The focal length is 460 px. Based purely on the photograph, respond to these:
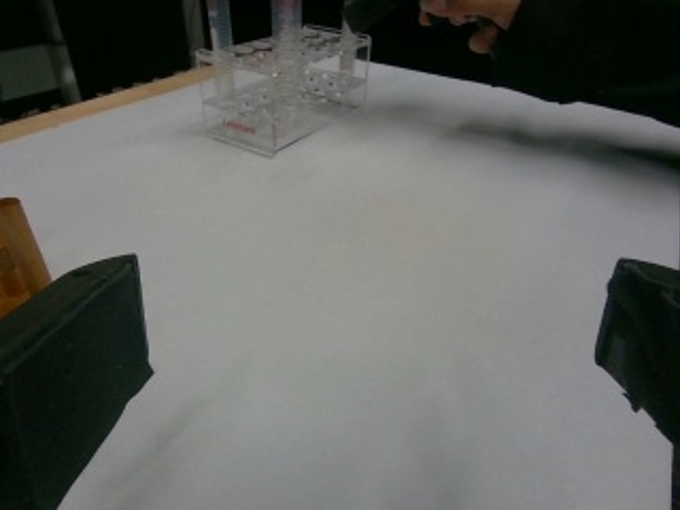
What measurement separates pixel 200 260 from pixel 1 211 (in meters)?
0.113

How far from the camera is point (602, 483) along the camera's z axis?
0.567 feet

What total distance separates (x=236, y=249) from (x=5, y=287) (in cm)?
11.9

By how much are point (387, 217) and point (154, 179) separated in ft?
0.592

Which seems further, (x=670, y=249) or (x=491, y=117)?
(x=491, y=117)

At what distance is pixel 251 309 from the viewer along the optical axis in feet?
0.791

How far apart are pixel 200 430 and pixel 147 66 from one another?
262.6cm

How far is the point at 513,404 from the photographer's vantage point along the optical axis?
0.200 metres

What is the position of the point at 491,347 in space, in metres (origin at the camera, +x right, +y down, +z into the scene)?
(0.074, 0.045, 0.227)

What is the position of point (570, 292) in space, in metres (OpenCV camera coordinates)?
(0.130, 0.021, 0.263)

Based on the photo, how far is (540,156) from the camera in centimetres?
41.5

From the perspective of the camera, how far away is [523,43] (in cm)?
38.6

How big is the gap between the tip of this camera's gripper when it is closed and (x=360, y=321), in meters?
0.126

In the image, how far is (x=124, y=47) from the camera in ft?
7.342

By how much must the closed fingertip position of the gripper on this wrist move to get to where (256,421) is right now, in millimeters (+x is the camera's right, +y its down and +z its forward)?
(-41, 60, 74)

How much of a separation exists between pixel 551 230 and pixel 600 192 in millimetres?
83

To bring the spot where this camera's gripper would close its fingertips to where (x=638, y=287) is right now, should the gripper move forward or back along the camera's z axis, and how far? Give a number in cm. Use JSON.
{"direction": "back", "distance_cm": 3.5}

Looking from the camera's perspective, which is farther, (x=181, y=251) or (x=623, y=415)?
(x=181, y=251)

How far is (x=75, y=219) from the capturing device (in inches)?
11.77

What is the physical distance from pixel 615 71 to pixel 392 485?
366 mm

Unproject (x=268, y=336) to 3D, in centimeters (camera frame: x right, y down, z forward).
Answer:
(-3.5, 4.0, 22.6)

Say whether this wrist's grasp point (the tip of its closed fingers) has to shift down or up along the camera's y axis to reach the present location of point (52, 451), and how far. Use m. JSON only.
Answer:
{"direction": "down", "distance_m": 0.020}

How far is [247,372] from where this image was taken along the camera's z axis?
20.7cm

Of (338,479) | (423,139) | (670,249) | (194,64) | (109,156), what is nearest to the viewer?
(338,479)

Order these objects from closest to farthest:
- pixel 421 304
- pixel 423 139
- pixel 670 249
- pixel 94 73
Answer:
1. pixel 421 304
2. pixel 670 249
3. pixel 423 139
4. pixel 94 73

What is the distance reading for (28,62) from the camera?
5.048ft

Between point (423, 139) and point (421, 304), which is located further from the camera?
point (423, 139)
